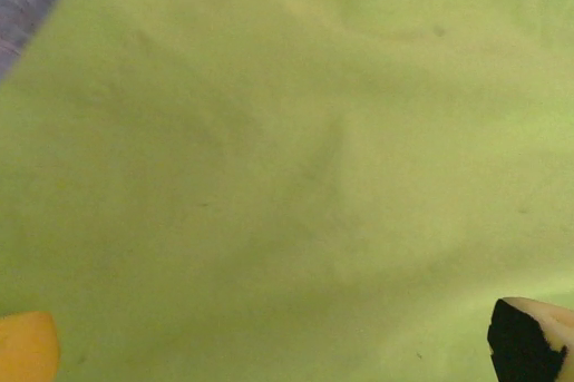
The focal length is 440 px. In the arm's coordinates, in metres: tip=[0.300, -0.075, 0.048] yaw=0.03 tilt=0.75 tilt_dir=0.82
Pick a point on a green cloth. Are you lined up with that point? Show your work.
Green cloth: pixel (293, 138)
Going straight down, the gripper lands at: (192, 285)
Error right in the image ≈ 0.037 m
Error up in the image ≈ 0.046 m
Image right, in the arm's axes = (cos(yaw), sin(yaw)) = (cos(0.03), sin(0.03)) = (1.000, 0.030)
Image up, in the arm's axes = (-sin(yaw), cos(yaw)) = (-0.030, 1.000)
Move = error right × image right + error up × image up = 0.037 × (1.000, 0.030) + 0.046 × (-0.030, 1.000) = (0.036, 0.047) m
Goal = tip + move = (0.300, -0.075) + (0.036, 0.047) = (0.336, -0.028) m
Distance to move = √(0.036² + 0.047²) = 0.059 m
Lined up (within 0.02 m)? 0.059 ≥ 0.02, so no
